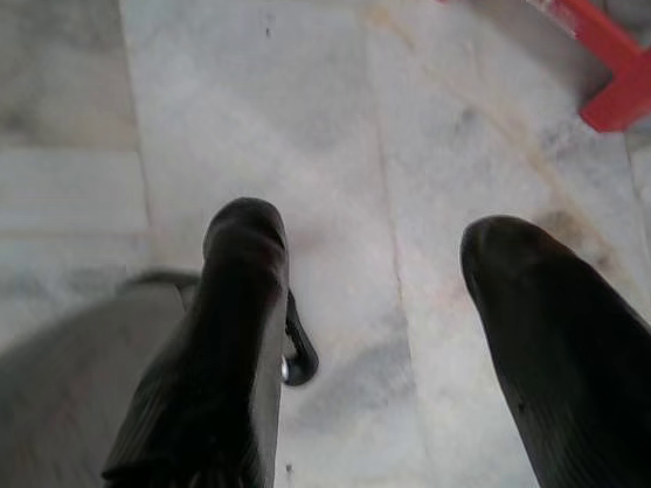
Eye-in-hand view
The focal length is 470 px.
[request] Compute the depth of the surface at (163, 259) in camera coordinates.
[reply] 63 cm.
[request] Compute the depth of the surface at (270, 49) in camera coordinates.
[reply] 63 cm.
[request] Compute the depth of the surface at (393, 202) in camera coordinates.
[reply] 63 cm.
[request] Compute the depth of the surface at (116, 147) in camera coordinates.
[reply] 63 cm.
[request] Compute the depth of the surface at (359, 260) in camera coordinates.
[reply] 63 cm.
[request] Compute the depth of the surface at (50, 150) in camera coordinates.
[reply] 63 cm.
